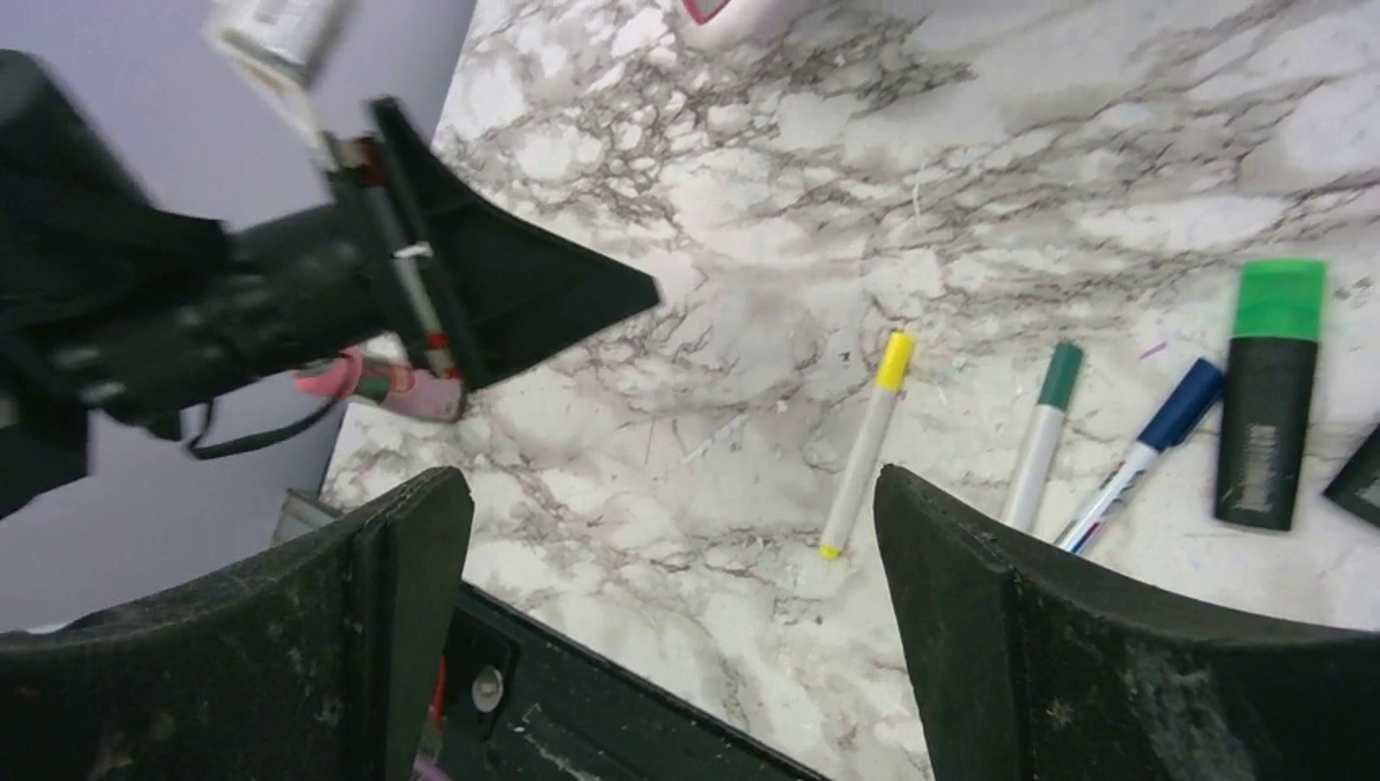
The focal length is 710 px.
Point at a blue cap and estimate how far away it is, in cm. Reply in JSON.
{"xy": [1195, 394], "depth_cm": 28.4}
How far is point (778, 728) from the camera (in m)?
0.364
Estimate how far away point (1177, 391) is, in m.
0.290
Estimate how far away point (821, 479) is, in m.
0.383
